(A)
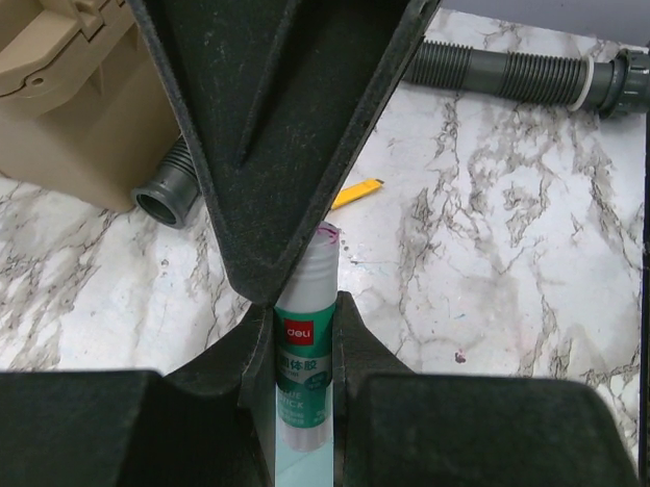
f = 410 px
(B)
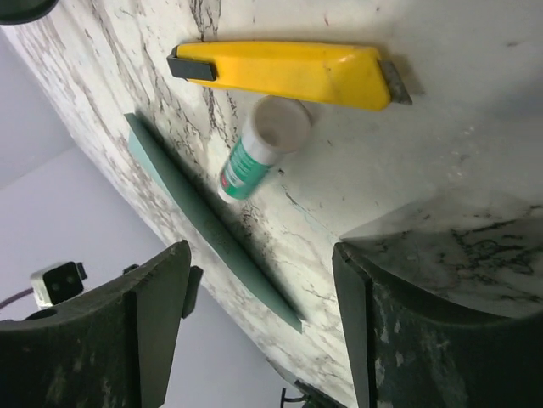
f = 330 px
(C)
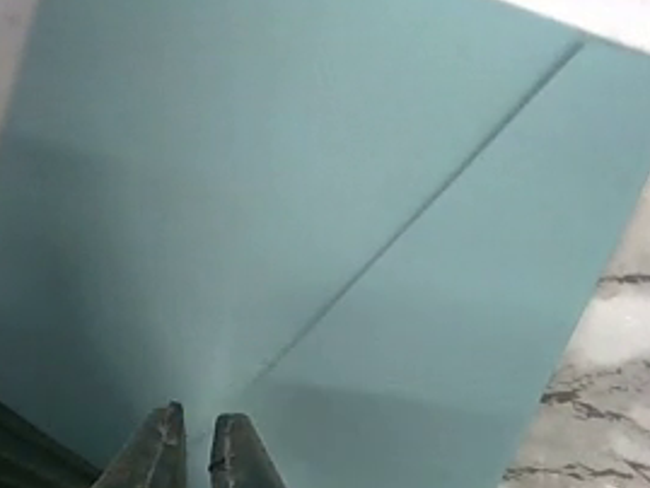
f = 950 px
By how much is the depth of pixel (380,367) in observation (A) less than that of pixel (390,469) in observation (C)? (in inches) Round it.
4 inches
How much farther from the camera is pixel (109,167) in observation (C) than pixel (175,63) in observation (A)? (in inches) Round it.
3 inches
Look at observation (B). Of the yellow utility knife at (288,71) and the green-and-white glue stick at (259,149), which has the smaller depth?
the yellow utility knife
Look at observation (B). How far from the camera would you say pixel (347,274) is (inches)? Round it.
5 inches
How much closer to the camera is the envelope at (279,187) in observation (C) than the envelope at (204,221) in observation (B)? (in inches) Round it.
4 inches
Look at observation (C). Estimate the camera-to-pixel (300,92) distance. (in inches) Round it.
7 inches
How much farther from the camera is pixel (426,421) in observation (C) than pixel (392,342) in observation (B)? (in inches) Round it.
4 inches
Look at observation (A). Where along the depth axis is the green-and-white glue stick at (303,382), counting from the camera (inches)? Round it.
5 inches
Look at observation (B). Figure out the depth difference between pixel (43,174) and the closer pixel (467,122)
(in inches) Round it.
30 inches
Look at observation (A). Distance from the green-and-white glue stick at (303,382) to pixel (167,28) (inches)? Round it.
4 inches
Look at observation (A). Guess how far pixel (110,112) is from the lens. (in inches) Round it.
13 inches
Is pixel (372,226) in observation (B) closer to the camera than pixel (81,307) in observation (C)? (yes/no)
yes
